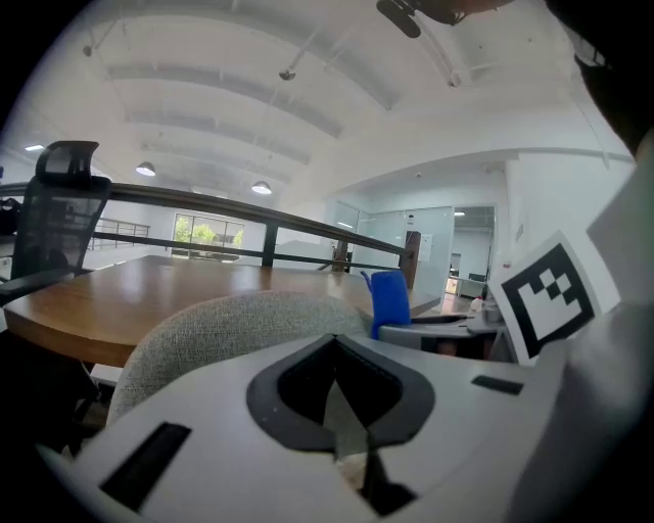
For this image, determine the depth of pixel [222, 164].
378.0cm
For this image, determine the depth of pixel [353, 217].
444.4cm
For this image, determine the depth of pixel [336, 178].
301.0cm
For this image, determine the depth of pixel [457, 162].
134.3cm
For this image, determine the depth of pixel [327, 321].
14.9cm
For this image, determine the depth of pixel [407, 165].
175.3cm
